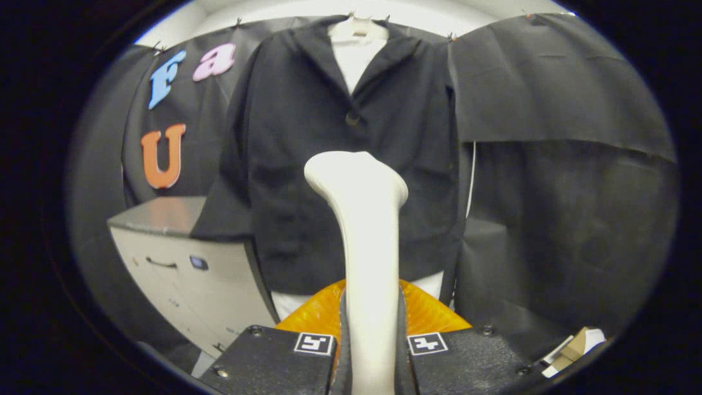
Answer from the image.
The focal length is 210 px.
What depth would a depth sensor at the camera report for the point at 251,254? A rough figure will do.
Answer:
Estimated at 0.31 m.
In this photo, does the point at 444,261 lie less than 0.19 m from the point the shot was taken from?
Answer:
no
Give the pixel coordinates of the black hanging jacket. It may not be in the frame, in which case answer "unknown".
Answer:
293,157
